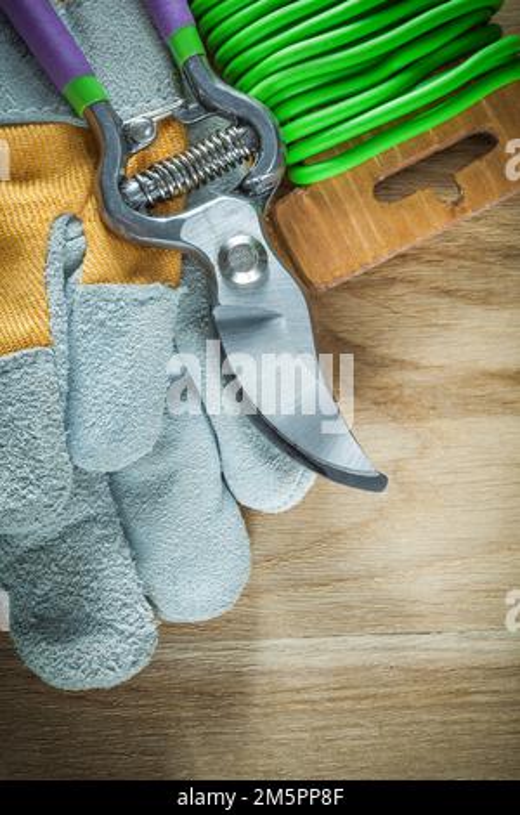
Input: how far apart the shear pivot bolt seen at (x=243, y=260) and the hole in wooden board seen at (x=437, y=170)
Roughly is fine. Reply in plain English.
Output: ~8 cm
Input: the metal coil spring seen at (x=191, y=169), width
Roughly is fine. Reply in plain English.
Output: It's about 1 cm across.
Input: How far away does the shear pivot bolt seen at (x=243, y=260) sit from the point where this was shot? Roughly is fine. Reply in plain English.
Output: 43 cm or so.
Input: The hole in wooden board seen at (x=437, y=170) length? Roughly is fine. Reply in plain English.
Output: Probably 4 cm.
